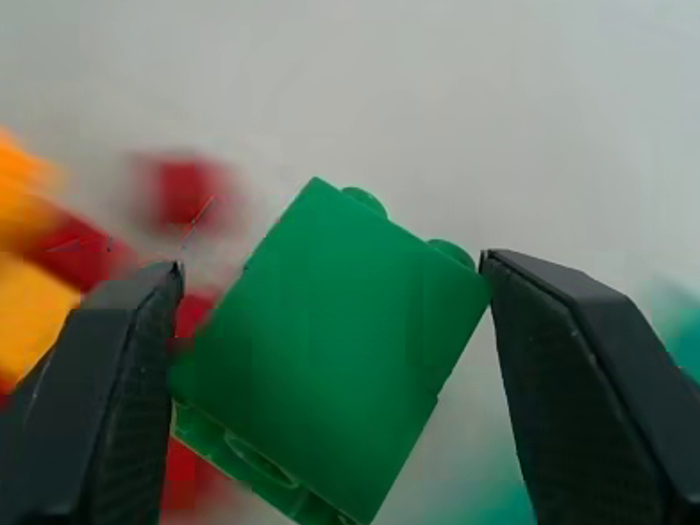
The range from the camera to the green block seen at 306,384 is 9 cm.
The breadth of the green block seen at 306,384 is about 3 cm.
